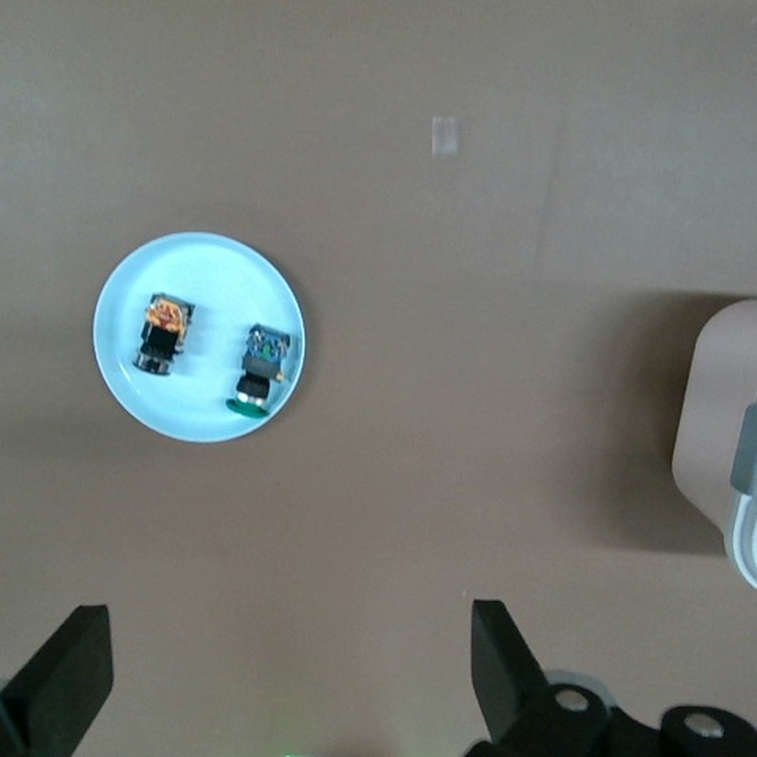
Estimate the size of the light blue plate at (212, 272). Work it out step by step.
Physical span ≈ 18.6 cm
Edges: (123, 261), (275, 413)
Span in the image = √((275 - 123)² + (413 - 261)²) = 215 px
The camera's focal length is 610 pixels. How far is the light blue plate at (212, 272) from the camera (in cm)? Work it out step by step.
Depth = focal length × physical span / span in the image = 610 × 18.6 / 215 = 52.8 cm
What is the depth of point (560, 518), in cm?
59.8
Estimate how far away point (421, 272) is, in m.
0.542
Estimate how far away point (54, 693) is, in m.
0.119
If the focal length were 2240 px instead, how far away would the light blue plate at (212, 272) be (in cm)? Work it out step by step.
Depth = focal length × physical span / span in the image = 2240 × 18.6 / 215 = 193.8 cm
